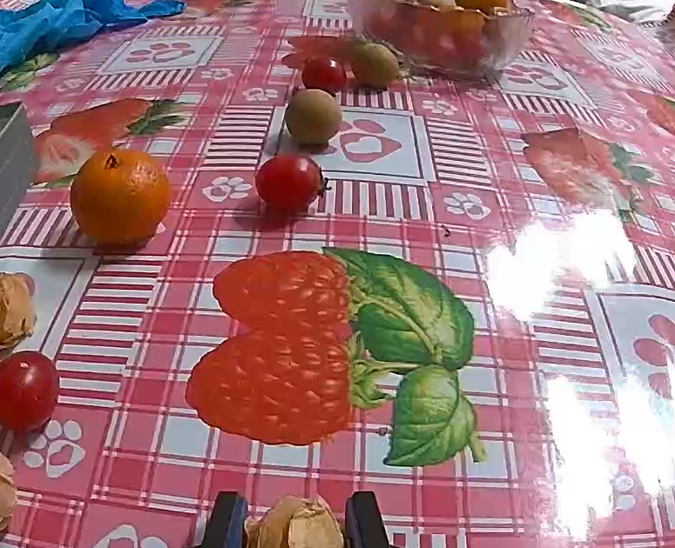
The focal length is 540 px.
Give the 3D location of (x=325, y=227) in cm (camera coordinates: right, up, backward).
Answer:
(-0.4, 1.8, -20.1)

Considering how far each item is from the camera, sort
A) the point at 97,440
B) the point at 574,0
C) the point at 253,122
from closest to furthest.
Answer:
the point at 97,440
the point at 253,122
the point at 574,0

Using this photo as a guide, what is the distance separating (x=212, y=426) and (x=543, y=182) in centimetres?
18.7

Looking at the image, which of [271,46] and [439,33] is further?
[271,46]

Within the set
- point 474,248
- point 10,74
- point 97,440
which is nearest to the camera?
point 97,440

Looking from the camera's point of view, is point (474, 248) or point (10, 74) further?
point (10, 74)

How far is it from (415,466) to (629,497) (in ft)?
0.21

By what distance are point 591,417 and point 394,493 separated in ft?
0.22

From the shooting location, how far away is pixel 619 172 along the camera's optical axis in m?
0.26

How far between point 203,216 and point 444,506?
13.9 centimetres

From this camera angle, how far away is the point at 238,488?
0.411ft

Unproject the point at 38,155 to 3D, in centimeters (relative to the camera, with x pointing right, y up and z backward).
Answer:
(-14.9, 6.7, -24.0)

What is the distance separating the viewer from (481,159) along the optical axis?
249mm

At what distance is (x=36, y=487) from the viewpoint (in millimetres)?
119

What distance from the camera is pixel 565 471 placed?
0.13 meters

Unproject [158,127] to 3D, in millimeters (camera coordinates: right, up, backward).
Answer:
(-88, 77, -257)

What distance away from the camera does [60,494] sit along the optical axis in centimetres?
11.8

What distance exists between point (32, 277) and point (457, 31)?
10.21 inches

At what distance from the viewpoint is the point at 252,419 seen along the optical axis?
0.14 meters

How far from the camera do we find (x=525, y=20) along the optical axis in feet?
0.99

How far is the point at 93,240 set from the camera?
7.61 inches

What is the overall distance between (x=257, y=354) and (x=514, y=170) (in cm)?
15.8

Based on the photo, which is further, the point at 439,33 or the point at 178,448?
the point at 439,33
